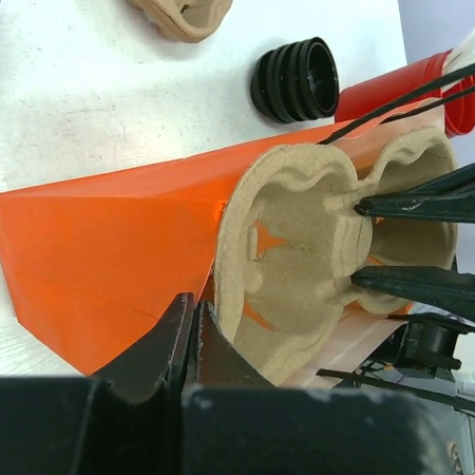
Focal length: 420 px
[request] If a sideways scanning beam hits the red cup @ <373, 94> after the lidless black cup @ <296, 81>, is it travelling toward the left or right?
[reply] right
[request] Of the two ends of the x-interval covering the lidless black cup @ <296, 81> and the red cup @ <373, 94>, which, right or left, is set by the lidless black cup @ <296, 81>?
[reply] left
